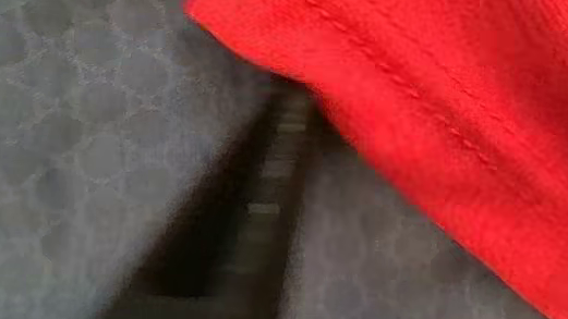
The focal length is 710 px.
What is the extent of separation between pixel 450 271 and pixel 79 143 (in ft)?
0.20

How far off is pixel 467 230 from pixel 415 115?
0.070 feet

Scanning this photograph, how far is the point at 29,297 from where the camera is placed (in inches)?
4.48

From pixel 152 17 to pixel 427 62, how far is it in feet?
0.13

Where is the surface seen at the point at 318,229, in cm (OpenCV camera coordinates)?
(0.6, 1.1, 11.4)

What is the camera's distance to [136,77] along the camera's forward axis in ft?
0.36

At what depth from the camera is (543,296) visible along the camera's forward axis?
0.377ft

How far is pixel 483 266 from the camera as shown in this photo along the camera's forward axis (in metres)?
0.12

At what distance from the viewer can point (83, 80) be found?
10.9cm

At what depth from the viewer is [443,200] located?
114 mm

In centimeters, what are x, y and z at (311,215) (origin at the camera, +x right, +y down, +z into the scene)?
(0.5, 0.9, 11.4)

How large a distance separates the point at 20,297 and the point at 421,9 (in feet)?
0.23

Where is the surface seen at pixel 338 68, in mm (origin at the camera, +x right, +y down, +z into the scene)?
(8, -14, 110)

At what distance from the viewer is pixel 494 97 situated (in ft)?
0.35

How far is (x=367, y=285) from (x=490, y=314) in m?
0.02

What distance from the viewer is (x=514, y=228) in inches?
4.47

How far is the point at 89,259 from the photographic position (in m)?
0.11

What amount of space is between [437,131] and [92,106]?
51mm
